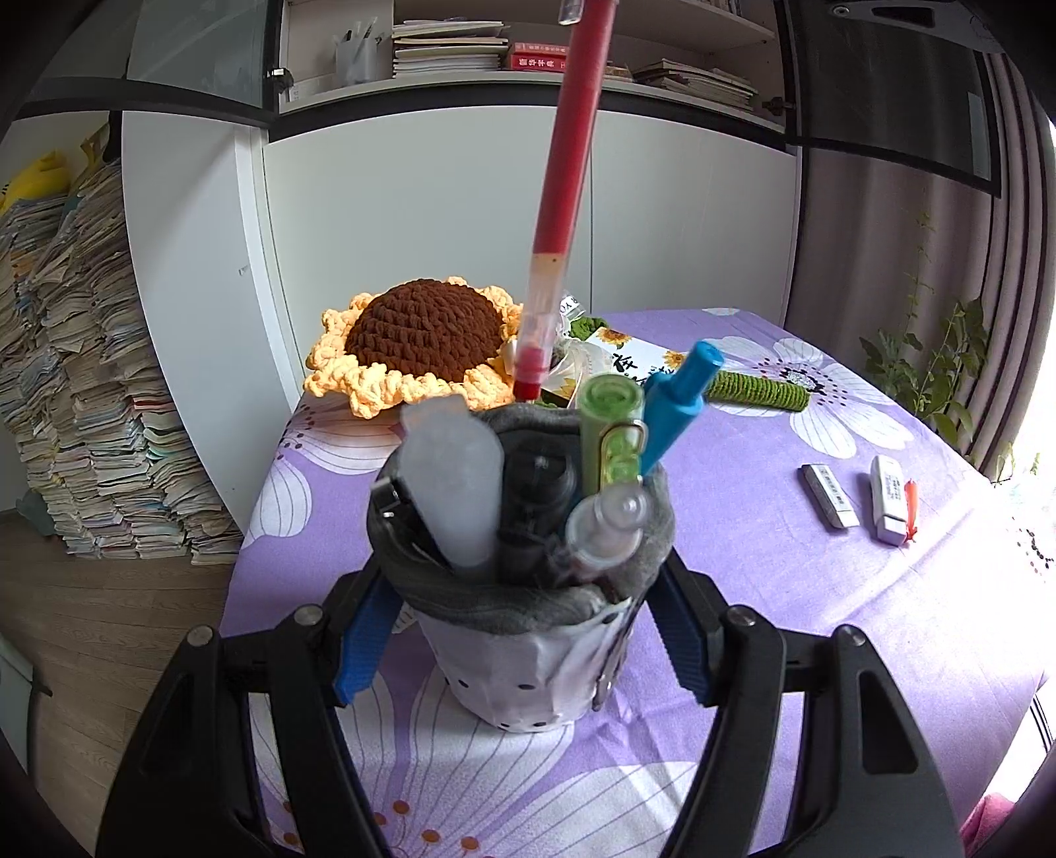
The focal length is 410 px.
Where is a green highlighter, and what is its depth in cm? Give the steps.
Location: (610, 403)
Opposite edges: (609, 373), (616, 482)
Size in pixels = sqrt((616 - 609)^2 + (482 - 373)^2) = 109 px
Actual size ≈ 1.6 cm
Distance = focal length * actual size / size in pixels = 410 * 1.6 / 109 = 6.0 cm
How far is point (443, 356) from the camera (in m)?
0.279
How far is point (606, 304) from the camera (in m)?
0.711
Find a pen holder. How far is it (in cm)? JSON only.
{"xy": [529, 659], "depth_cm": 7.5}
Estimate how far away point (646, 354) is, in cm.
31.1
